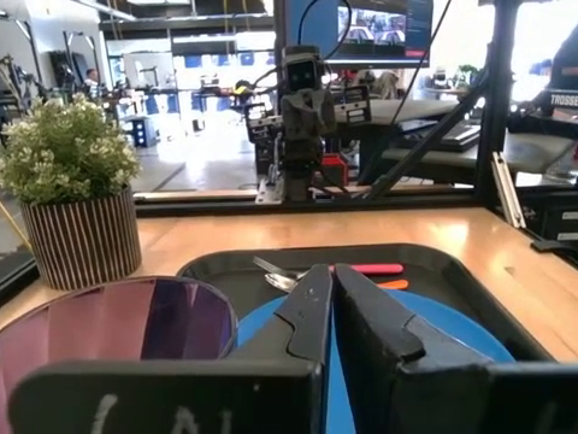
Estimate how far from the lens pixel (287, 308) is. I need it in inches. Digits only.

3.1

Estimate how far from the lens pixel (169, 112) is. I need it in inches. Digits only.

199.9

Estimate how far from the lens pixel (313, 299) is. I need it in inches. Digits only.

3.2

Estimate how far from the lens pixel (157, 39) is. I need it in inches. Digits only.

193.9

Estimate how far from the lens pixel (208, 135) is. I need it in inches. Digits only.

202.7

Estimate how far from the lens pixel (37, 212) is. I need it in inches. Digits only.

18.3

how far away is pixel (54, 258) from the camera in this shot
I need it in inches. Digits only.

19.3

